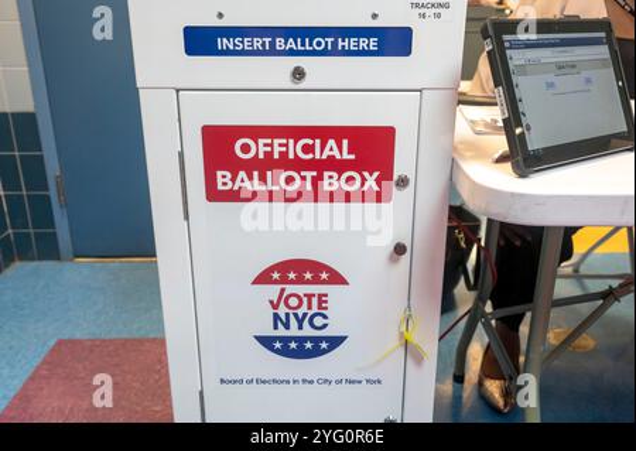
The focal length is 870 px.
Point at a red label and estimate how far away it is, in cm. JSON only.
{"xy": [298, 164], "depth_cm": 176.6}
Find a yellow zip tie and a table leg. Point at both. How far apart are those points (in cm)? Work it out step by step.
Yellow zip tie: at (406, 337), depth ≈ 190.5 cm
Table leg: at (542, 313), depth ≈ 193.0 cm
Offset in the image plane ≈ 30.9 cm
Depth offset = 193.0 - 190.5 = 2.5 cm
Straight-line distance = √(offset in the image plane² + depth offset²) = √(30.9² + 2.5²) = 31.0 cm
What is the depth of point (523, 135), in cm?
161.1
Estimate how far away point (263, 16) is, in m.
1.67
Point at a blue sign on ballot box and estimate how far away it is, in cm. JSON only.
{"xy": [297, 41], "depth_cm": 168.3}
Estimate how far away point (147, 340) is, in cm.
277.3
